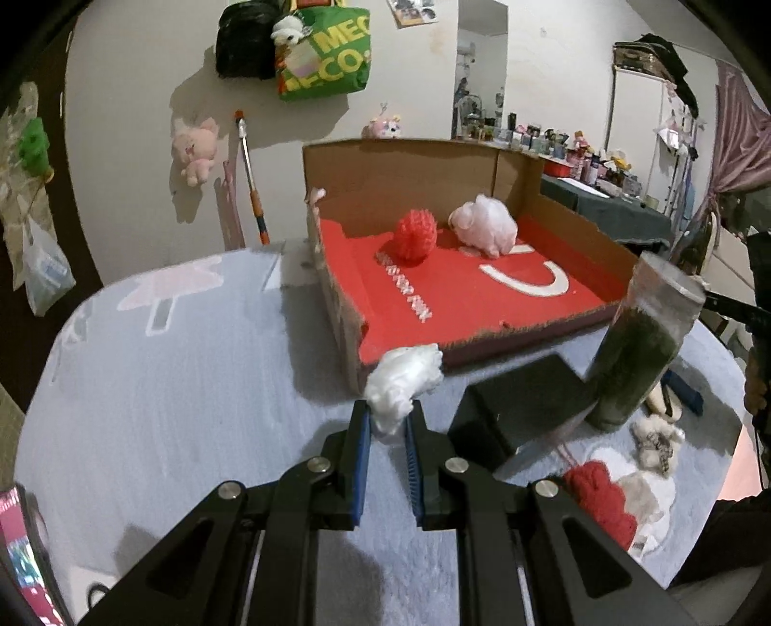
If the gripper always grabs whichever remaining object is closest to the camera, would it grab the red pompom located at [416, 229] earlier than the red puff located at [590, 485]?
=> no
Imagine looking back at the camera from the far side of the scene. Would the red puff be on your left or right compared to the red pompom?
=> left
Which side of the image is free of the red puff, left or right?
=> left
